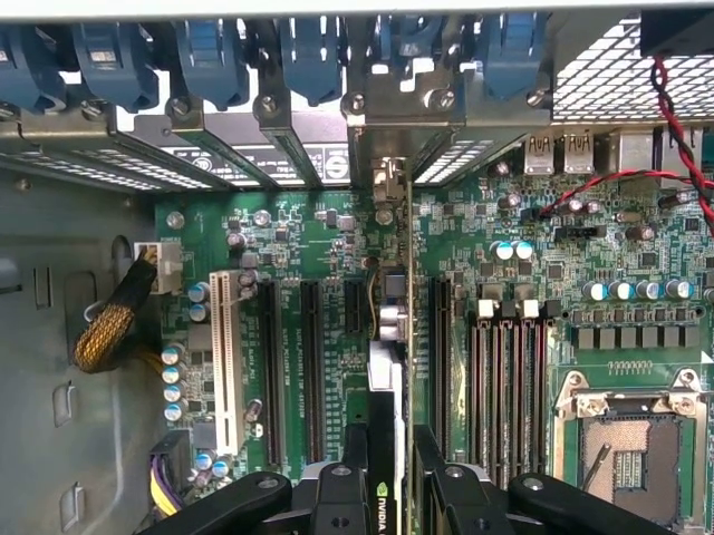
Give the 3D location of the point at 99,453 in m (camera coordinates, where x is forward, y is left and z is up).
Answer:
(0.175, 0.103, -0.073)

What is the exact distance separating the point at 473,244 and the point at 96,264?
0.546 ft

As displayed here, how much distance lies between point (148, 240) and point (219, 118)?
13.2 cm

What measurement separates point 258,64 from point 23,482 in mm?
145

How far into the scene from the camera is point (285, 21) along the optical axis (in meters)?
0.084

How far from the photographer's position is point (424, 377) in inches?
8.46

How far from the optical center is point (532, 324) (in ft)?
0.676

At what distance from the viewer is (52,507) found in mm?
149

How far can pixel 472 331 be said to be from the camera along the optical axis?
0.696 ft

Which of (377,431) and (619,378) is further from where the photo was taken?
(619,378)

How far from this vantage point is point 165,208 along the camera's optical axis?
0.690 feet

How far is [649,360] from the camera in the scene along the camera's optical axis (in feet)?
0.705

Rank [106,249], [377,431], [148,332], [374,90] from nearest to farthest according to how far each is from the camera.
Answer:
[374,90], [377,431], [106,249], [148,332]

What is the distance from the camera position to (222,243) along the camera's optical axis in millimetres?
212

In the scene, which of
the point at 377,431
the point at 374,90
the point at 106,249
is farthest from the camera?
the point at 106,249

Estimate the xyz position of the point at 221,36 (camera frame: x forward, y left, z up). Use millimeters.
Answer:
(84, 26, 46)

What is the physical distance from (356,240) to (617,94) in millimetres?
118

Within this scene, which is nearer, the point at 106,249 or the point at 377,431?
the point at 377,431

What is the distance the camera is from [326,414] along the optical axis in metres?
0.217

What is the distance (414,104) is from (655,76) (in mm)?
52

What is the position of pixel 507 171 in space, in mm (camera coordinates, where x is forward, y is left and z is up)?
(200, -69, 47)
